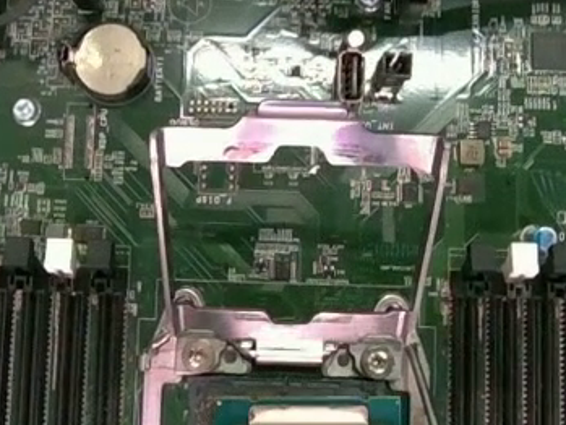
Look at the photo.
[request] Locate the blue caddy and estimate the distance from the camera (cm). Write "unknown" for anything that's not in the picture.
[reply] unknown
